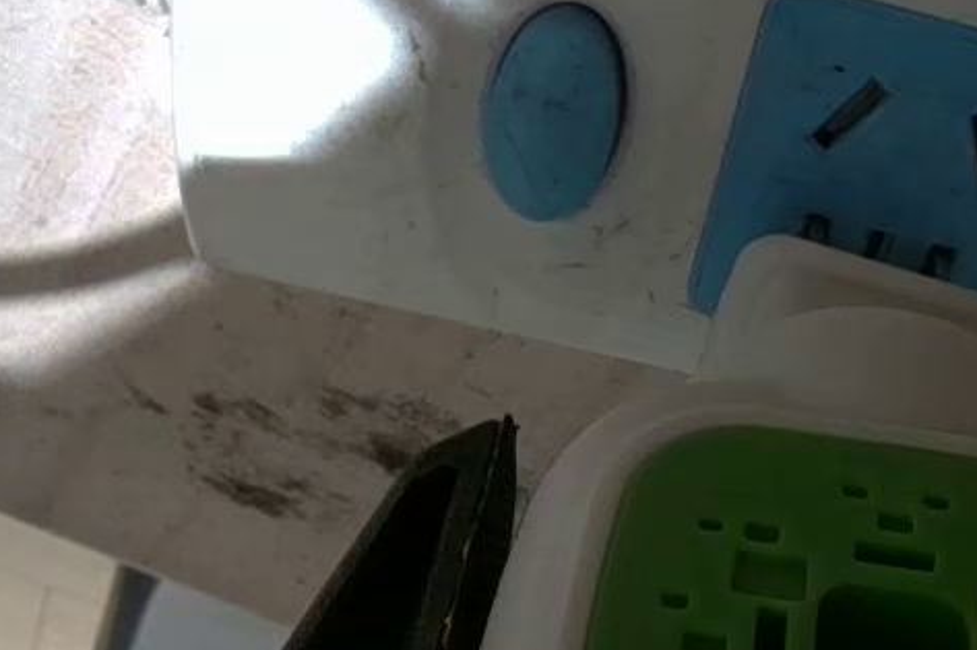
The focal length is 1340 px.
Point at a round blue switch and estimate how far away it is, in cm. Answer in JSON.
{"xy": [552, 95], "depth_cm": 12.7}
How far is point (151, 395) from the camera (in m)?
0.179
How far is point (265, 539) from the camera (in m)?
0.194
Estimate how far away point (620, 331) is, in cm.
14.4
